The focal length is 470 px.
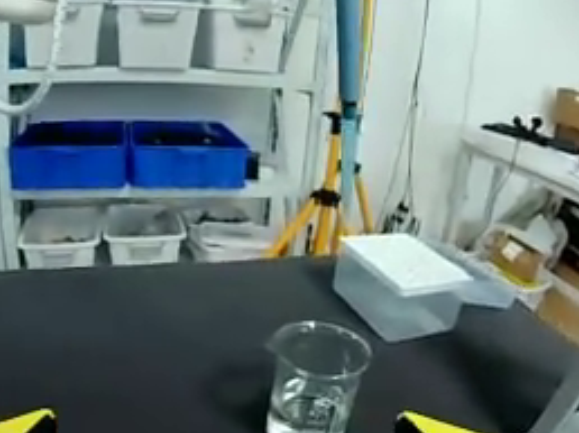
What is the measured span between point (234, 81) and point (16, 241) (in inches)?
39.18

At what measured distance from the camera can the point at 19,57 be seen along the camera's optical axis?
4.623 feet

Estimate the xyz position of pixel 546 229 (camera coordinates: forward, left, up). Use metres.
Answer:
(2.669, -1.625, -0.055)

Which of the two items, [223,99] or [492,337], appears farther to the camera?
[223,99]

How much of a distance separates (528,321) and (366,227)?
5.544ft

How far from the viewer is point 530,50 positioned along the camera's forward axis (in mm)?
2792

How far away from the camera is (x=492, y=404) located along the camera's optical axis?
1.256ft

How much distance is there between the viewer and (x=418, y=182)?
108.72 inches

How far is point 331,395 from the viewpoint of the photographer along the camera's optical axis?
0.283m

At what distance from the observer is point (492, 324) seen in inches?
20.68

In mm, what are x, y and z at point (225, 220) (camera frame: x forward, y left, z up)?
(2120, 287, -19)

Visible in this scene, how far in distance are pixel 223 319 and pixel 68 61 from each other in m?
1.292

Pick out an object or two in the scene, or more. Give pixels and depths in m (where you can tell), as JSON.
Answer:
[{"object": "white tip box", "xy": [398, 281], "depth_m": 0.457}, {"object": "beaker", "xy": [310, 387]}]

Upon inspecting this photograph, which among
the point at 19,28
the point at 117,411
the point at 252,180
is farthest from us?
the point at 252,180

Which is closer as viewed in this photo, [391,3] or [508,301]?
[508,301]

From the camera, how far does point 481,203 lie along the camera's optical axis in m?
2.932

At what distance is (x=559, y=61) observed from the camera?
9.609ft

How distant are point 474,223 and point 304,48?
1.675 metres
